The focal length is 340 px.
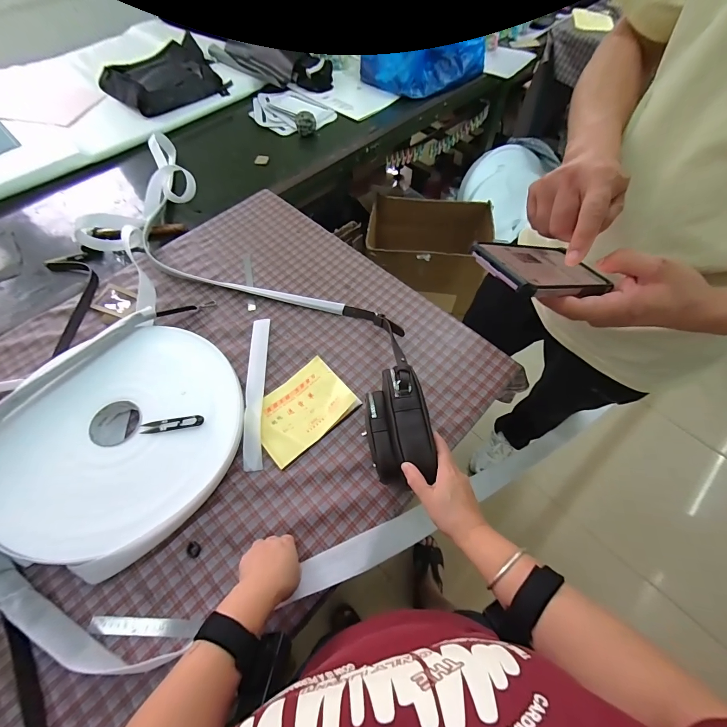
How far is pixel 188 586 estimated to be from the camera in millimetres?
480

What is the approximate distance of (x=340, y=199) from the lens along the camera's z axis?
173.8cm

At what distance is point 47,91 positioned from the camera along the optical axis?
51.05 inches

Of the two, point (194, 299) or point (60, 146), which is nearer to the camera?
point (194, 299)

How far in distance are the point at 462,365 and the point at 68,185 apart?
133.4cm

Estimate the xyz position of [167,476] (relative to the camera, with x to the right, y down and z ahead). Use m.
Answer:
(-0.299, 0.172, 0.516)

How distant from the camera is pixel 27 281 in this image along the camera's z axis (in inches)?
35.84

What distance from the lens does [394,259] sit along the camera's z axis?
1.24m

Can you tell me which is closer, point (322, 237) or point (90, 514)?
point (90, 514)

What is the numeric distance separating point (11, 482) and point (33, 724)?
314mm

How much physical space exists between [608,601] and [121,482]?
4.802ft

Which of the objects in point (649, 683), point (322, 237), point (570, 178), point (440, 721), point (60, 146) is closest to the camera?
point (440, 721)

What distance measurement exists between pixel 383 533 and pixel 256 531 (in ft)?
0.63

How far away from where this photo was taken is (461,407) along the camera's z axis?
608 millimetres

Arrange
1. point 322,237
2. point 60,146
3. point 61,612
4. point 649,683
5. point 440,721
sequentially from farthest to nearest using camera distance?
1. point 60,146
2. point 322,237
3. point 61,612
4. point 649,683
5. point 440,721

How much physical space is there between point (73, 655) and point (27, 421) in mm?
361

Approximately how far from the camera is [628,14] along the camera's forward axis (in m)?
0.43

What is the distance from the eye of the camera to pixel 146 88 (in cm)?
117.8

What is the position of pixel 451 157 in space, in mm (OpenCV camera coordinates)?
(582, -1354, 2228)

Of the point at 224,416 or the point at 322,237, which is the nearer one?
the point at 224,416

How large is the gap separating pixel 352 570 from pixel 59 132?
1622 mm

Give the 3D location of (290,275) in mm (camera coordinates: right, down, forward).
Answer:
(-169, -203, 784)

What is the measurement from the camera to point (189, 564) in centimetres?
49.0
